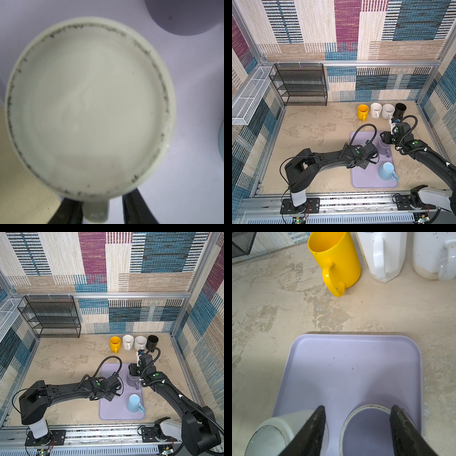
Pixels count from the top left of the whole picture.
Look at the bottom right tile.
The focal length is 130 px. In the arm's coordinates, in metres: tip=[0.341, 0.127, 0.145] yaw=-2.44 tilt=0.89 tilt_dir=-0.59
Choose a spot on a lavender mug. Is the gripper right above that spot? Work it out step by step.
Lavender mug: pixel (366, 430)
Going straight down, the gripper lands at: (368, 409)
Gap right in the picture ~ -0.004 m
Gap up in the picture ~ -0.019 m
Picture right, in the arm's axes = (cos(yaw), sin(yaw)) = (cos(-2.44), sin(-2.44)) = (-0.764, -0.645)
Picture up, in the arm's axes = (-sin(yaw), cos(yaw)) = (0.645, -0.764)
Move = gap right * picture right + gap up * picture up = -0.004 * (-0.764, -0.645) + (-0.019) * (0.645, -0.764) = (-0.009, 0.017) m
Goal = tip + move = (0.341, 0.127) + (-0.009, 0.017) = (0.332, 0.144) m
Distance to move = sqrt((-0.009)**2 + 0.017**2) = 0.019 m
Lined up (within 0.02 m)? 0.019 < 0.02, so yes
